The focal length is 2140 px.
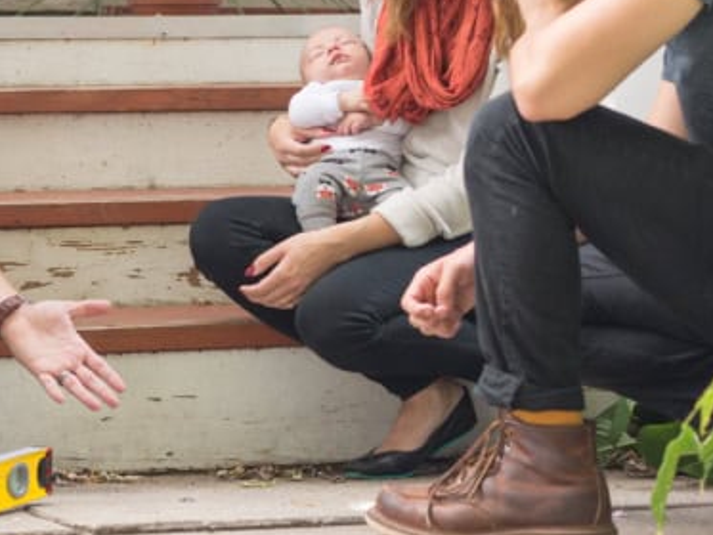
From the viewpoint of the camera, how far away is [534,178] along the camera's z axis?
3.08 metres

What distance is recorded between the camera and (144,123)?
4.46m

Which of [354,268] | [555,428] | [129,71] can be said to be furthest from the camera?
[129,71]

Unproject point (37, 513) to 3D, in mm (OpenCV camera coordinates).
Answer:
(-516, 397, 3452)

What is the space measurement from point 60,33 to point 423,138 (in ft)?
4.96

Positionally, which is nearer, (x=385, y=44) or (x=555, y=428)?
(x=555, y=428)

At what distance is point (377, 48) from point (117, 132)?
0.83 meters

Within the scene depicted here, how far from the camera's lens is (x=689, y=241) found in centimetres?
307

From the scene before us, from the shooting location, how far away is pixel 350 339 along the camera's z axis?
12.1 ft

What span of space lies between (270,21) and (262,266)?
1627 mm

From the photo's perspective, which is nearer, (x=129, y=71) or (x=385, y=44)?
(x=385, y=44)

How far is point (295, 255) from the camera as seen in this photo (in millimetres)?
3704

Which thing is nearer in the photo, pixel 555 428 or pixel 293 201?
pixel 555 428

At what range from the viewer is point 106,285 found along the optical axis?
13.6ft

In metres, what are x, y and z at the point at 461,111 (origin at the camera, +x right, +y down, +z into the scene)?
(0.18, -0.27, 3.74)

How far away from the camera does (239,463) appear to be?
12.8ft

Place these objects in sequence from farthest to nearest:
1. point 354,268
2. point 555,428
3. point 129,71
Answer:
point 129,71, point 354,268, point 555,428

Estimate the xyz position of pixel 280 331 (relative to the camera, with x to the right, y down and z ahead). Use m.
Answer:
(-0.14, 0.12, 3.88)

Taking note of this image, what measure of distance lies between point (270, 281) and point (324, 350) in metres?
0.15

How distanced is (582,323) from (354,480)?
2.09ft

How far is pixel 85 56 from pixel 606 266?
5.31ft

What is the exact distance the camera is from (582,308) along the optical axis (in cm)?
334

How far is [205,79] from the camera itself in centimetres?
477
